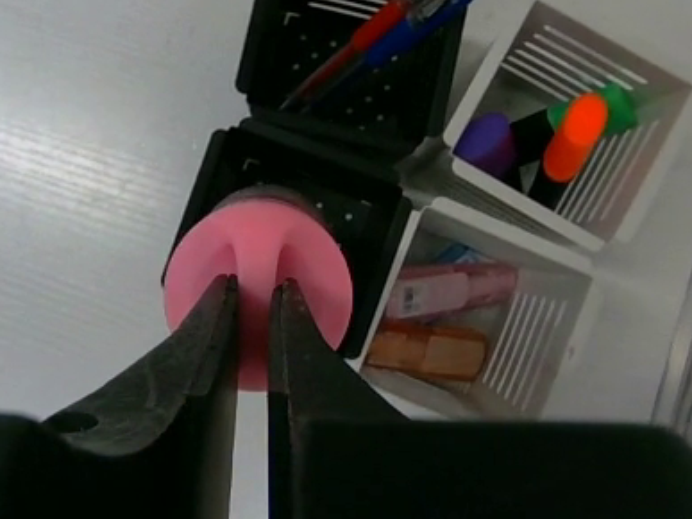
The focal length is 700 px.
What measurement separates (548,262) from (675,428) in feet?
0.54

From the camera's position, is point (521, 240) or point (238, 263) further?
point (521, 240)

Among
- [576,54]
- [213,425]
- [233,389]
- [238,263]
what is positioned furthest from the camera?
[576,54]

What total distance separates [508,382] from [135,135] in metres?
0.23

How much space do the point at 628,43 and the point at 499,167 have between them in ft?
0.23

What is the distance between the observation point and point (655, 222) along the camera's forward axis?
0.40m

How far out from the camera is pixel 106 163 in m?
0.38

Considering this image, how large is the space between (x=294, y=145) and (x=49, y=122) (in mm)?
175

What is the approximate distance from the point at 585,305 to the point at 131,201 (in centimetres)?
23.6

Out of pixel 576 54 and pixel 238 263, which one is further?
pixel 576 54

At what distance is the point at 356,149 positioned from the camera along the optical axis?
289mm

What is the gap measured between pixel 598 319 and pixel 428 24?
20.0 cm

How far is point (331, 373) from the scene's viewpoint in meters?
0.09

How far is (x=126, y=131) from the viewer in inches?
14.84

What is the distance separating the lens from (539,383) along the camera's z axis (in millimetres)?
302

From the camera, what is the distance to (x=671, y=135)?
0.29 metres

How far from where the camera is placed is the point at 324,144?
28.4 cm

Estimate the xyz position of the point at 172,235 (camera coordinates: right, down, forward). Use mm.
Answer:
(-96, -13, 380)

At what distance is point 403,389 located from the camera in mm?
328

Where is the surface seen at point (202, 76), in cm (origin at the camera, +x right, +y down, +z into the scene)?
(-8.0, -10.2, 37.9)

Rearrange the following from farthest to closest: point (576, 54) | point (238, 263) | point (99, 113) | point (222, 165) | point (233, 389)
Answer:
point (99, 113), point (576, 54), point (222, 165), point (238, 263), point (233, 389)

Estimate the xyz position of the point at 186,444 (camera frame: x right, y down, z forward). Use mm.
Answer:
(-15, 17, 65)

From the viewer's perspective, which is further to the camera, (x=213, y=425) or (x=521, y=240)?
(x=521, y=240)
